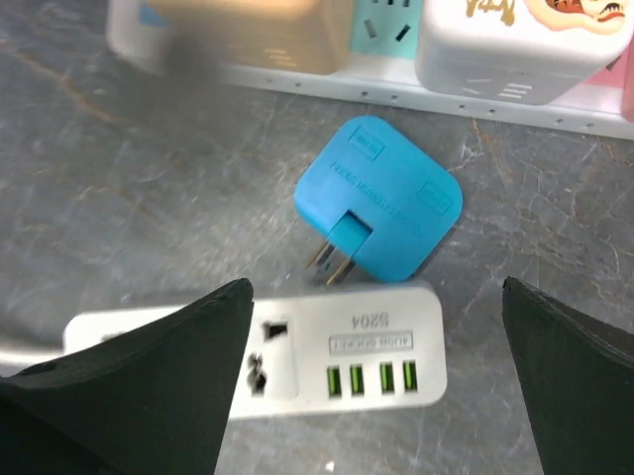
[request] Which side of the blue plug at (x=383, y=193), left or right in the camera view, faces away from the long white power strip at (x=556, y=112)? Return JSON.
[reply] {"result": "left"}
[request] Turned a quarter turn clockwise, would the long white power strip at (x=556, y=112) sit above the blue plug at (x=383, y=193) in the picture? Return JSON.
[reply] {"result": "no"}
